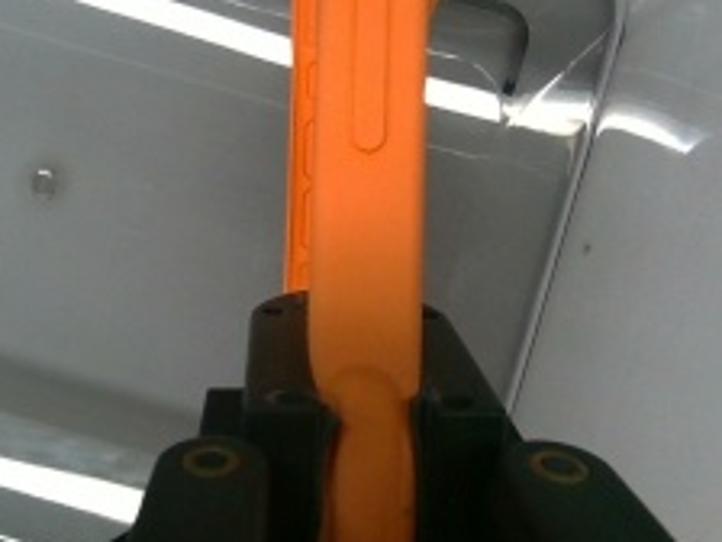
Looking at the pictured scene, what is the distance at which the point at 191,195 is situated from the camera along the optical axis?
0.501 feet

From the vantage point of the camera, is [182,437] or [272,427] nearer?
[272,427]

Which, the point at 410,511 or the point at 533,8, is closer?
the point at 410,511

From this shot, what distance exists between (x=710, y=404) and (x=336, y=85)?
0.414 ft

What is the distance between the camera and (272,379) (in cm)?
7.9

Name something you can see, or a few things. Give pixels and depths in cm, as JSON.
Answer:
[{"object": "flat orange case", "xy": [362, 201], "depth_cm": 7.7}]

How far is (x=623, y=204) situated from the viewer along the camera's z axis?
0.161m

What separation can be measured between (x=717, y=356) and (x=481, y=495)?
0.108 metres

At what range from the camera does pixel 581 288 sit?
160 millimetres

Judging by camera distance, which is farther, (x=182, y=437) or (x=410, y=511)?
(x=182, y=437)

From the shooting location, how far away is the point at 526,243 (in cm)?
15.9

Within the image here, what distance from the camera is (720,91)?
162 mm

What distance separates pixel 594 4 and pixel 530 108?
2.6 cm

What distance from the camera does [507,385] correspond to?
0.520ft

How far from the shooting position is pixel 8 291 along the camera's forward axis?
150 mm

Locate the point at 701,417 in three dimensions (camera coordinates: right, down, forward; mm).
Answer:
(74, 32, 162)

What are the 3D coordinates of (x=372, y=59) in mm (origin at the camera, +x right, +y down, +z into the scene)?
(1, -23, 77)

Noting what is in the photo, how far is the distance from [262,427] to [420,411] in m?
0.017
